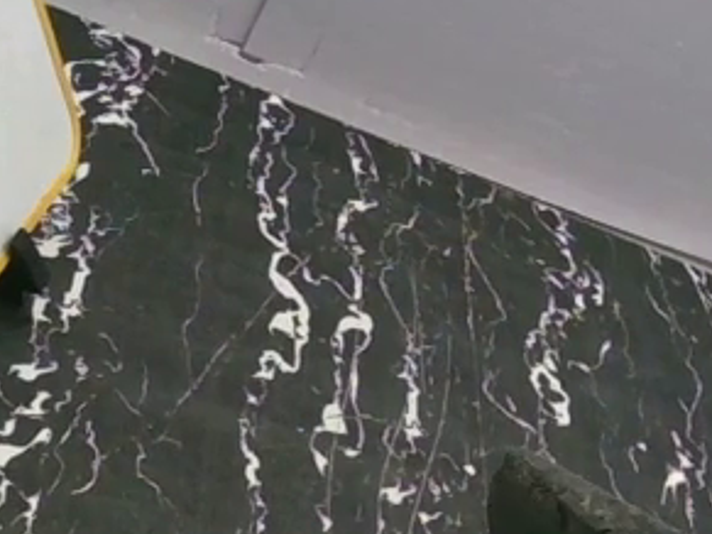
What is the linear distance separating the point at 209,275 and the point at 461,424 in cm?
15.8

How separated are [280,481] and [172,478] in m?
0.055

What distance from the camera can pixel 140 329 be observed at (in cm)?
51.6

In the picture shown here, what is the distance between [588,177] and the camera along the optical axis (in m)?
0.795

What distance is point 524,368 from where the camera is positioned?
0.645 meters

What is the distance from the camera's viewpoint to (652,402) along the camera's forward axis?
68.2 cm

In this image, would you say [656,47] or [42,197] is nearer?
[42,197]

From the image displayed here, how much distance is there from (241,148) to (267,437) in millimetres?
211

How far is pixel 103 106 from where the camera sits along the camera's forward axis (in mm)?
615

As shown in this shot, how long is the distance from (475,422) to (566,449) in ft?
0.192

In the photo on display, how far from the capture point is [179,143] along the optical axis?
0.625 meters

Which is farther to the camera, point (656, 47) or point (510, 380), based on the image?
point (656, 47)

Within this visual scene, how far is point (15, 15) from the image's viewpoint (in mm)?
470

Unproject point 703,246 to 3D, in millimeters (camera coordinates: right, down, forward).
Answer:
(251, -13, 831)

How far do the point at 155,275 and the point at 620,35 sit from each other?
35.8 cm

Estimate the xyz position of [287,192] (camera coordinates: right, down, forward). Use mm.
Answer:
(-43, -44, 646)

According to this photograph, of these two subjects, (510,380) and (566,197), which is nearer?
(510,380)

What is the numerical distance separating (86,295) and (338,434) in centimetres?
14.4

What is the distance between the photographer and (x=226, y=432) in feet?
1.638

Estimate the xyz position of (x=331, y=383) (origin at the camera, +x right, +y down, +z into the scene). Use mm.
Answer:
(-14, 61, 557)

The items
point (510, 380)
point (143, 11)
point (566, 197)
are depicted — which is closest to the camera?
point (510, 380)

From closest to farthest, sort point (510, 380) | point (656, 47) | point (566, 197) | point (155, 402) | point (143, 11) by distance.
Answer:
point (155, 402) < point (510, 380) < point (143, 11) < point (656, 47) < point (566, 197)

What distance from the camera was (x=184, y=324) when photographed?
53.2 centimetres
